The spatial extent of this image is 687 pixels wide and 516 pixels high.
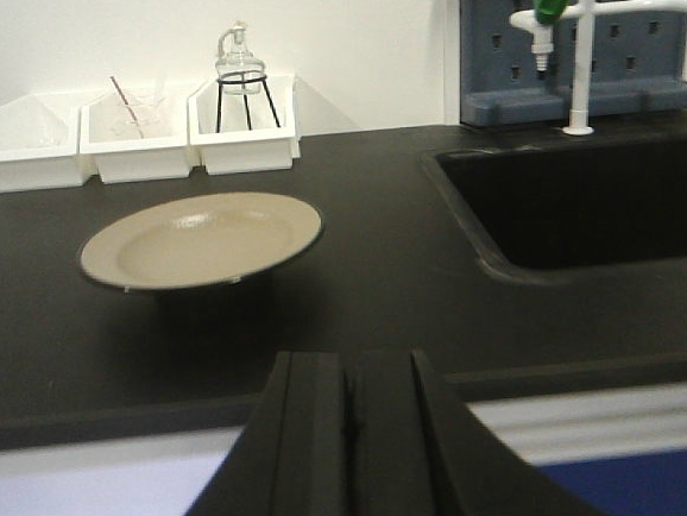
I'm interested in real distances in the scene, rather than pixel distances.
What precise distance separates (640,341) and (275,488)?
424mm

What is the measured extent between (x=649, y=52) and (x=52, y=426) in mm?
1091

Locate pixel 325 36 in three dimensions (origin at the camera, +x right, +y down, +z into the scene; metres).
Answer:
(-0.032, -0.392, 1.035)

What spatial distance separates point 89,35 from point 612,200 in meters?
0.92

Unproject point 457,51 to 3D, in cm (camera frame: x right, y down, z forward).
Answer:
(20.4, -37.0, 104.9)

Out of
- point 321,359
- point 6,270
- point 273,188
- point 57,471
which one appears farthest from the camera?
point 273,188

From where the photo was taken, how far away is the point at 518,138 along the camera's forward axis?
0.96 metres

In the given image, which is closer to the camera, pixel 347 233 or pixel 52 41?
pixel 347 233

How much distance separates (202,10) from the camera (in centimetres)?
100.9

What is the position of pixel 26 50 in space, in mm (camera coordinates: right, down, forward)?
(-546, -359, 1024)

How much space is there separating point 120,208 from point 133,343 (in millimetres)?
355

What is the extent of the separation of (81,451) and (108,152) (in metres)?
0.55

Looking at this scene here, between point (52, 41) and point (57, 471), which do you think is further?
point (52, 41)

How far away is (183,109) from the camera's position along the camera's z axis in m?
0.88

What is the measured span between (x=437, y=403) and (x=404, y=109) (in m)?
1.04

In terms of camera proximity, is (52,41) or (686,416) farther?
(52,41)

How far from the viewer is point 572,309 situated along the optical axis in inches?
19.06

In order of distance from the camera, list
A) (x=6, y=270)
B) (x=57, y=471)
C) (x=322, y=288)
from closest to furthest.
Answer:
(x=57, y=471) → (x=322, y=288) → (x=6, y=270)

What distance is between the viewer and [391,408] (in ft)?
0.34

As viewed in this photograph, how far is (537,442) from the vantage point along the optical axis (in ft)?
1.54

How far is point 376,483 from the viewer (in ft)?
0.29

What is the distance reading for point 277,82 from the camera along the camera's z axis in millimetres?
1049

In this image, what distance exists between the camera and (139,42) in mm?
1026
